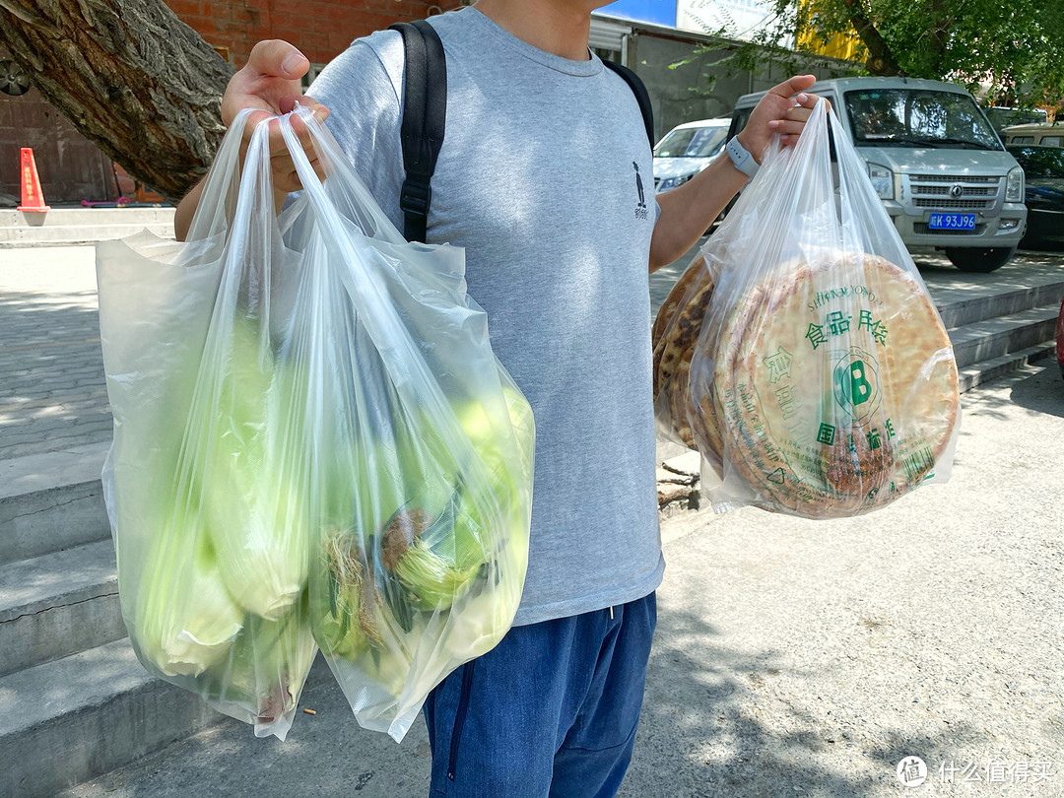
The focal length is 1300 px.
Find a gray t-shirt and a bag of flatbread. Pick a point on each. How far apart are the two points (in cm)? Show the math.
Gray t-shirt: at (543, 276), depth: about 125.8 cm
Bag of flatbread: at (809, 344), depth: about 144.8 cm
Gap in the image plane: about 30.4 cm
Depth gap = 144.8 - 125.8 = 19.0 cm
Straight-line distance = sqrt(gap in the image plane^2 + depth gap^2) = sqrt(30.4^2 + 19.0^2) = 35.8 cm
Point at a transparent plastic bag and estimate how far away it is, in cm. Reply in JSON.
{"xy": [306, 448], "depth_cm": 112.4}
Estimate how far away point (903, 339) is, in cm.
149.0
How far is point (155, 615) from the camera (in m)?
1.108
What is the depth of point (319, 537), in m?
1.111
